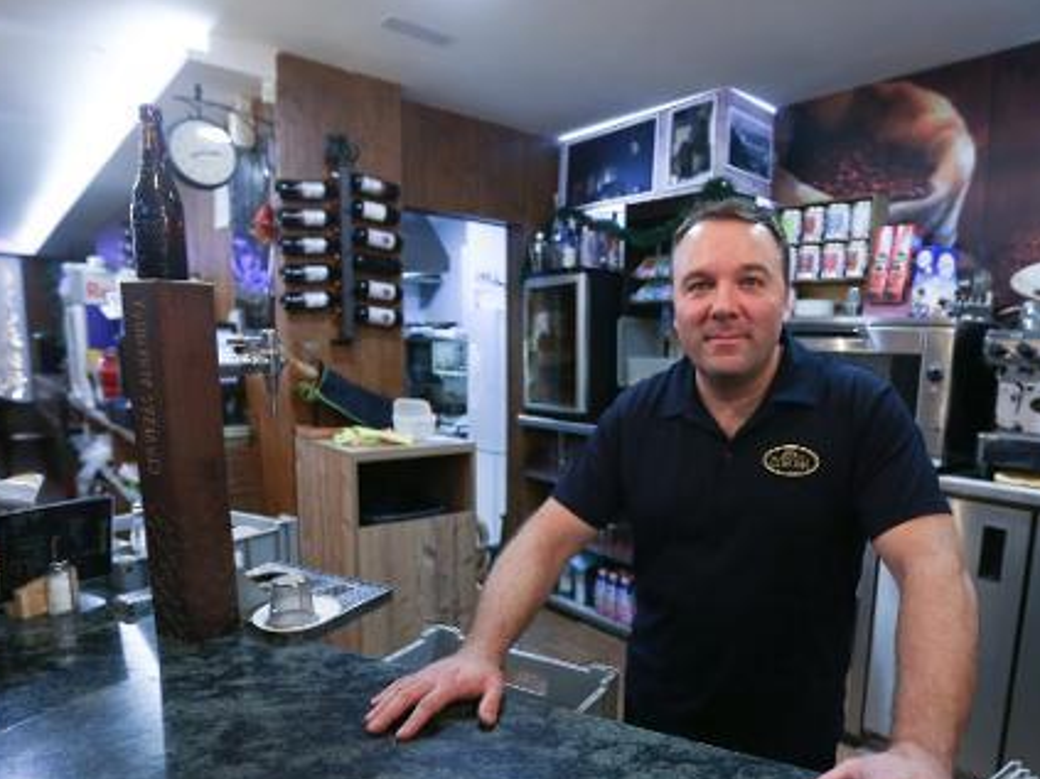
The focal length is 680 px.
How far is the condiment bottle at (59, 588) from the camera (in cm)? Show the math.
Endpoints: (61, 561), (64, 615)
Physical span ≈ 9.0 cm
Span in the image = √((64 − 61)² + (615 − 561)²) = 54 px
Depth = focal length × physical span ÷ span in the image = 680 × 9.0 ÷ 54 = 113.3 cm
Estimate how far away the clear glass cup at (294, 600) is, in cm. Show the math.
Endpoints: (291, 572), (291, 629)
Physical span ≈ 9.0 cm
Span in the image = 629 − 572 = 57 px
Depth = focal length × physical span ÷ span in the image = 680 × 9.0 ÷ 57 = 107.4 cm
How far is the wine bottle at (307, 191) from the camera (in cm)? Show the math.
Endpoints: (275, 189), (331, 191)
Physical span ≈ 26.0 cm
Span in the image = √((331 − 275)² + (191 − 189)²) = 56 px
Depth = focal length × physical span ÷ span in the image = 680 × 26.0 ÷ 56 = 315.7 cm
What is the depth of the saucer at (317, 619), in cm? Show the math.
Endpoints: (250, 624), (342, 607)
Physical span ≈ 15.0 cm
Span in the image = √((342 − 250)² + (624 − 607)²) = 94 px
Depth = focal length × physical span ÷ span in the image = 680 × 15.0 ÷ 94 = 108.5 cm
